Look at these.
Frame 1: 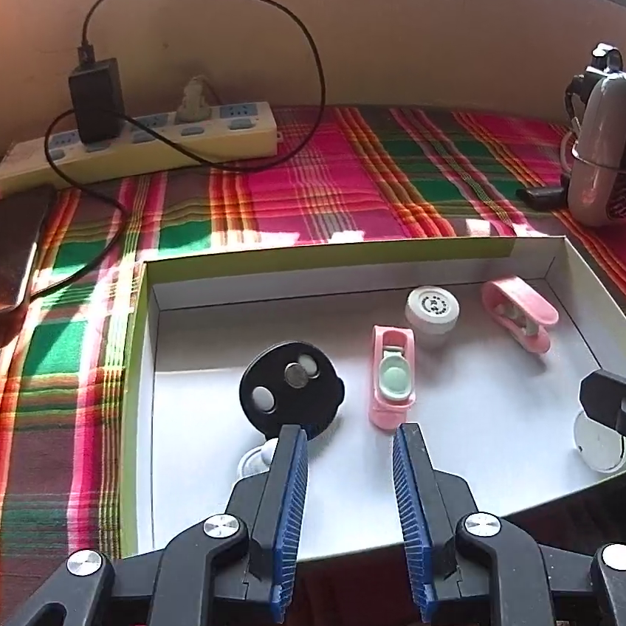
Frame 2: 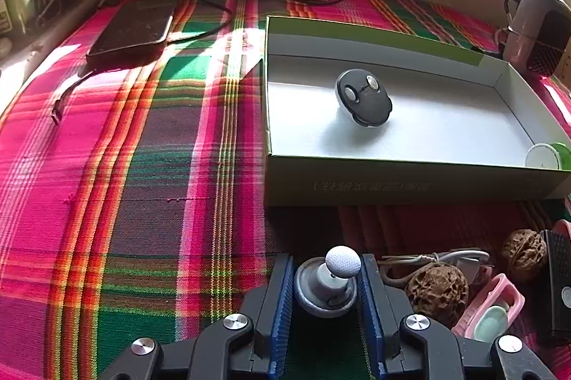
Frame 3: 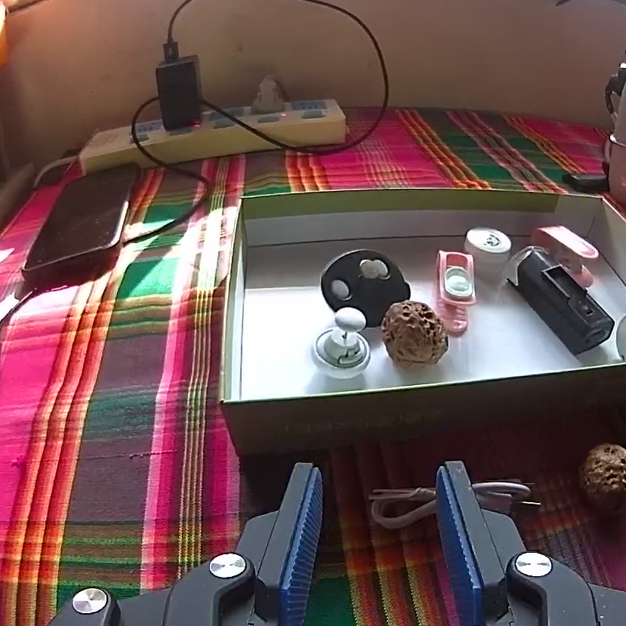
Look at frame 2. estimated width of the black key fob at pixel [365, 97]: 4.2 cm
